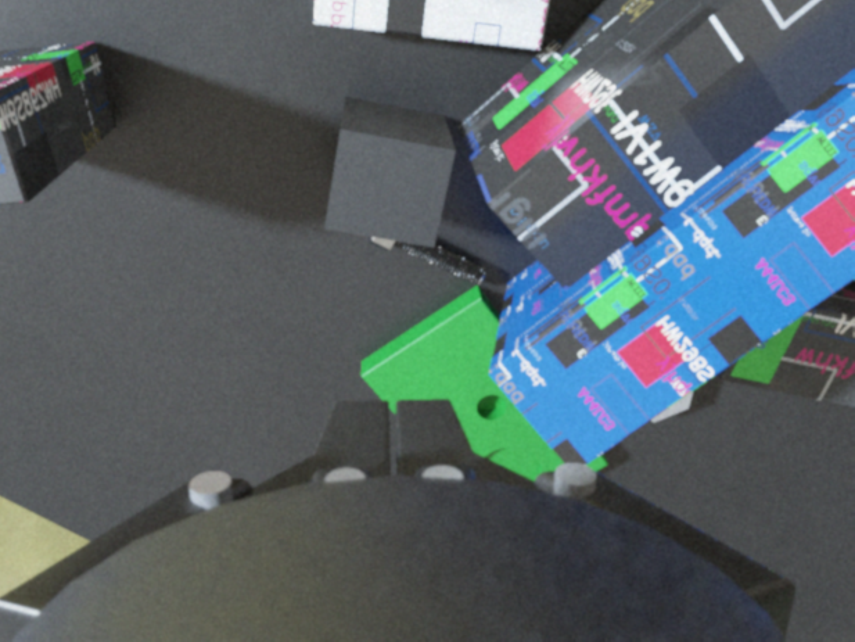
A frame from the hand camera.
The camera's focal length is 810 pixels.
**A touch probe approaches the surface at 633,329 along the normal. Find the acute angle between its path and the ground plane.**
73 degrees

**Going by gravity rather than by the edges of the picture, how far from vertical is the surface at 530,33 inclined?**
90 degrees

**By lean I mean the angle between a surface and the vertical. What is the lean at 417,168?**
90 degrees

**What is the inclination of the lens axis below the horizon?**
63 degrees

